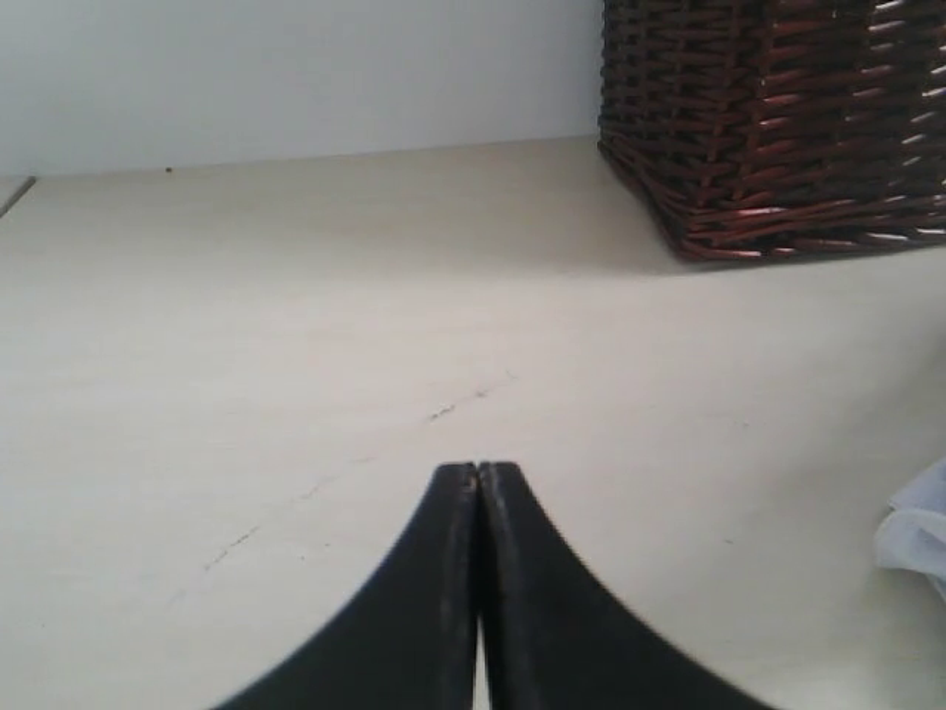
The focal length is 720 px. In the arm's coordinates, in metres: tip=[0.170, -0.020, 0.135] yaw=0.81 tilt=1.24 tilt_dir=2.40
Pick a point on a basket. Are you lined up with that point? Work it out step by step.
Basket: pixel (776, 126)
Going straight down, the gripper lands: below the image
Offset right in the image ~ 0.168 m
Offset up in the image ~ 0.323 m
Image right, in the arm's axes = (cos(yaw), sin(yaw)) = (cos(0.81), sin(0.81)) = (0.689, 0.724)
Image up, in the arm's axes = (-sin(yaw), cos(yaw)) = (-0.724, 0.689)
Move = offset right * image right + offset up * image up = 0.168 * (0.689, 0.724) + 0.323 * (-0.724, 0.689) = (-0.118, 0.344) m
Target = tip + move = (0.170, -0.020) + (-0.118, 0.344) = (0.052, 0.324) m
Distance to move = sqrt((-0.118)**2 + 0.344**2) = 0.364 m
Lined up (within 0.02 m)? 0.364 >= 0.02, so no
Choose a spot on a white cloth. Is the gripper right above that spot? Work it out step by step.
White cloth: pixel (911, 536)
Going straight down, the gripper lands: below the image
Offset right in the image ~ 0.170 m
Offset up in the image ~ 0.104 m
Image right, in the arm's axes = (cos(yaw), sin(yaw)) = (cos(0.81), sin(0.81)) = (0.689, 0.724)
Image up, in the arm's axes = (-sin(yaw), cos(yaw)) = (-0.724, 0.689)
Move = offset right * image right + offset up * image up = 0.170 * (0.689, 0.724) + 0.104 * (-0.724, 0.689) = (0.042, 0.195) m
Target = tip + move = (0.170, -0.020) + (0.042, 0.195) = (0.212, 0.175) m
Distance to move = sqrt(0.042**2 + 0.195**2) = 0.199 m
Lined up (within 0.02 m)? 0.199 >= 0.02, so no
